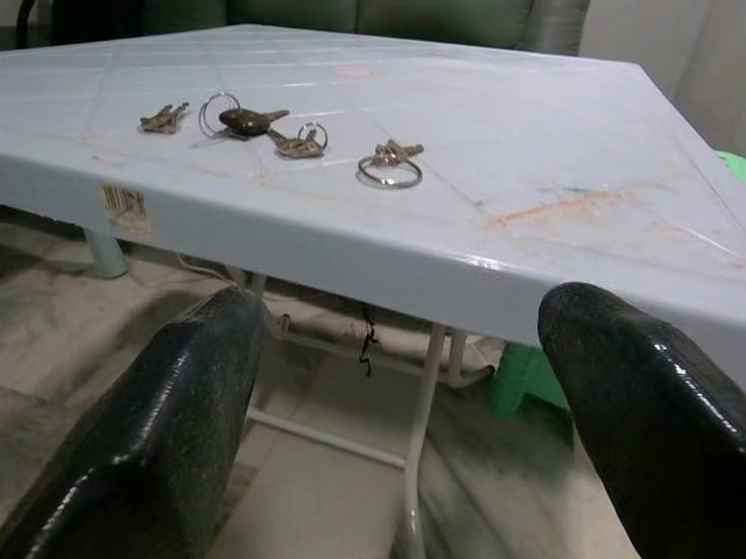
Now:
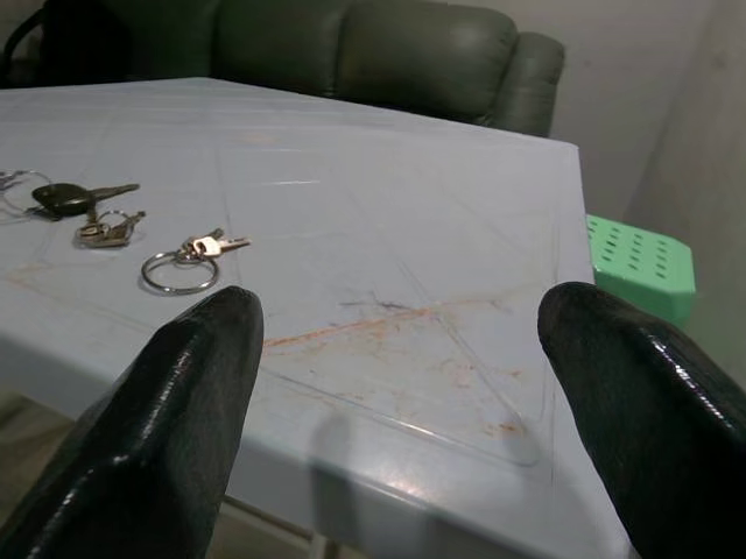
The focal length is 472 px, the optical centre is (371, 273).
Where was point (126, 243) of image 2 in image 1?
[322, 154]
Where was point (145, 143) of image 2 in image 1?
[257, 79]
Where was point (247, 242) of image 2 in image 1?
[423, 148]
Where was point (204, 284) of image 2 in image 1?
[416, 179]
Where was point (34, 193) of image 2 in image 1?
[221, 117]
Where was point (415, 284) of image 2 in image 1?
[584, 175]
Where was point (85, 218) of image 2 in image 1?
[268, 137]
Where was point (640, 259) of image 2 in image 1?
hidden
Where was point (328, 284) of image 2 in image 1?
[513, 177]
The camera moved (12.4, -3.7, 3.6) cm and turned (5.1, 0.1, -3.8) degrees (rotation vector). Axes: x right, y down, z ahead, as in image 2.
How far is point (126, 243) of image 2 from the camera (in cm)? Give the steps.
Same point in image 1: (322, 154)
Lens distortion: small
With the camera's turn undone = (322, 154) rotated by (-5.1, -0.1, 3.8) degrees = (329, 195)
Shift in x = 329 − 126 = 203 px
Pixels from centre = 329 − 371 = -42 px
Depth = (focal length × move right − pixels from centre × move ahead) / shift = (472 × 12.4 − (-42) × 3.6) / 203 = (5852.8 − (-151.2)) / 203 = 6004 / 203 = 29.6 cm
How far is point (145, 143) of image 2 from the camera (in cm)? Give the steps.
Same point in image 1: (257, 79)
Lens distortion: small
With the camera's turn undone = (257, 79) rotated by (-5.1, -0.1, 3.8) degrees = (271, 120)
Shift in x = 271 − 145 = 126 px
Pixels from centre = 271 − 371 = -100 px
Depth = (focal length × move right − pixels from centre × move ahead) / shift = (472 × 12.4 − (-100) × 3.6) / 126 = (5852.8 − (-360)) / 126 = 6212.8 / 126 = 49.3 cm
